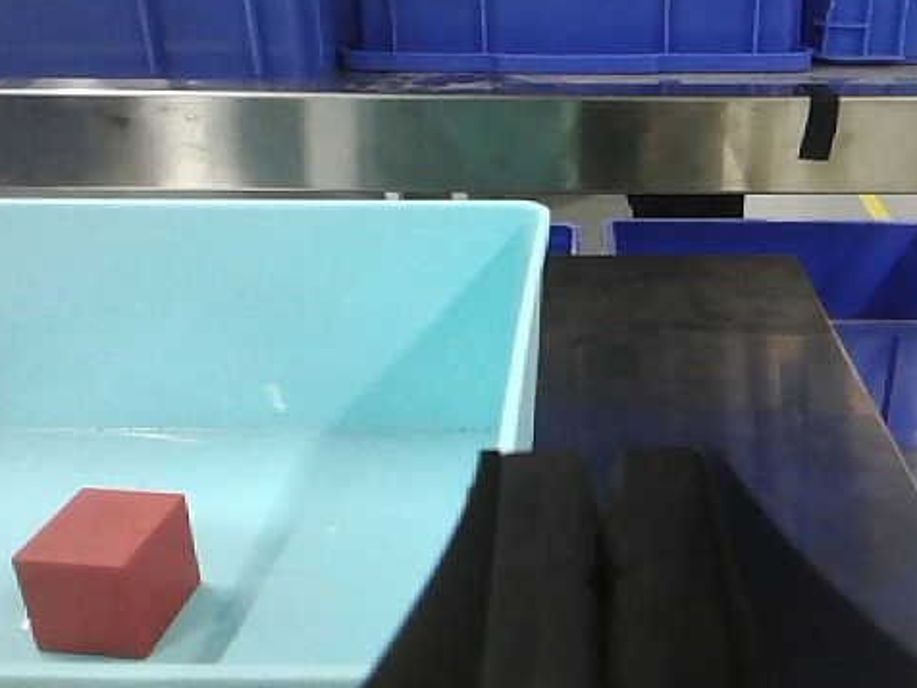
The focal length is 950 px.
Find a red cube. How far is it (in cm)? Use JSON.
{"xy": [106, 569], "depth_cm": 27.7}
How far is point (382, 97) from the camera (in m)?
0.561
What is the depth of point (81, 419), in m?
0.403
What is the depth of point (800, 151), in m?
0.576
